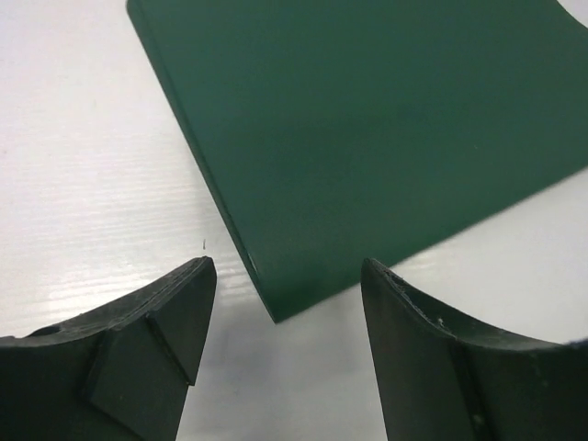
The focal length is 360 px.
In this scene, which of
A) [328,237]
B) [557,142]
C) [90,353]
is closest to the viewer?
[90,353]

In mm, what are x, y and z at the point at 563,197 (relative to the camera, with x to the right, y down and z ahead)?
(179, -18, 239)

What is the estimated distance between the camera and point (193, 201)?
194 mm

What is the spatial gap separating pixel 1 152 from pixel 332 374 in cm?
20.5

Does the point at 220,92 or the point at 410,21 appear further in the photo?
the point at 410,21

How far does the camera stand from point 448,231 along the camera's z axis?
0.203 meters

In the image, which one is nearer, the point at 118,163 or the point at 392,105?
the point at 118,163

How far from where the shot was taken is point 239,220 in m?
0.175

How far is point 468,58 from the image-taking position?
0.804ft

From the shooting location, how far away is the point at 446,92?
233mm

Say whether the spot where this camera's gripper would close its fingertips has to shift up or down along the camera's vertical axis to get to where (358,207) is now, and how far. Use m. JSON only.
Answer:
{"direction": "up", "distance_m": 0.025}

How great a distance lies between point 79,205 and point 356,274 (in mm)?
147

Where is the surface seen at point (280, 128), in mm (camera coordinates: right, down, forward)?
(-10, -53, 200)

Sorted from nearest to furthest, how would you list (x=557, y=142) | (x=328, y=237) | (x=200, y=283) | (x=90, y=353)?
1. (x=90, y=353)
2. (x=200, y=283)
3. (x=328, y=237)
4. (x=557, y=142)

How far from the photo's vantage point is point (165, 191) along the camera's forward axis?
19.2 centimetres

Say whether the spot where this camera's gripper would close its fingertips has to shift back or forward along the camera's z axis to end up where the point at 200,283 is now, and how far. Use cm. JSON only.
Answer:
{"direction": "back", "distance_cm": 2.4}

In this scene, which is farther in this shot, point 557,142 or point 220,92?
point 557,142

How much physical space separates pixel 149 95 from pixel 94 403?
182 millimetres

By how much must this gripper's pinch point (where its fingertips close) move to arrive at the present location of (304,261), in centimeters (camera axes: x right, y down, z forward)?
(0.8, 0.2, 2.5)

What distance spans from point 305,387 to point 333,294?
0.049m

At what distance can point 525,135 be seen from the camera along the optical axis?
22.9 cm

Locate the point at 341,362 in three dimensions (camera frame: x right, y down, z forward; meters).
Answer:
(0.023, 0.072, 0.187)

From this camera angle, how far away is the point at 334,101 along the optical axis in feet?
0.704

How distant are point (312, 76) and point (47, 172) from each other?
0.514 feet

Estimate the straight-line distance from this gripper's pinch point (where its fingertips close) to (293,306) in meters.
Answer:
0.034

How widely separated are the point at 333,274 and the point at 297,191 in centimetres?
4.6

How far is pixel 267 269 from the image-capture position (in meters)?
0.168
